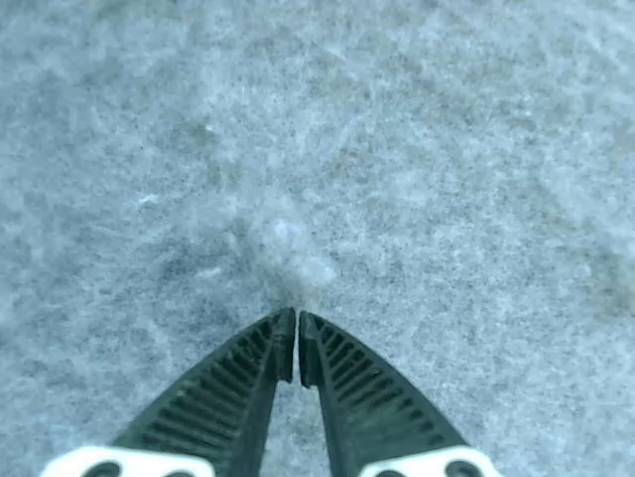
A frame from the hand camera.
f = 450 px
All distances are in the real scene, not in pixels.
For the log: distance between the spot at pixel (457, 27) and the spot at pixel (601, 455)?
about 14.0 centimeters
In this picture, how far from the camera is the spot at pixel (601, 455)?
about 13.1 centimeters
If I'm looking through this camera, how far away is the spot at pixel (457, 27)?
about 14.8 centimeters
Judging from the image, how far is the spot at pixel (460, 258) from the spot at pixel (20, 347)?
about 13.3 centimeters
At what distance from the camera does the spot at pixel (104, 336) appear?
about 13.1 centimeters
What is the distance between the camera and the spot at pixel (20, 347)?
about 13.0 centimeters
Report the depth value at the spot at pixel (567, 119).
about 14.5 centimeters
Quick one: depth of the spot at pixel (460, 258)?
about 13.8 centimeters
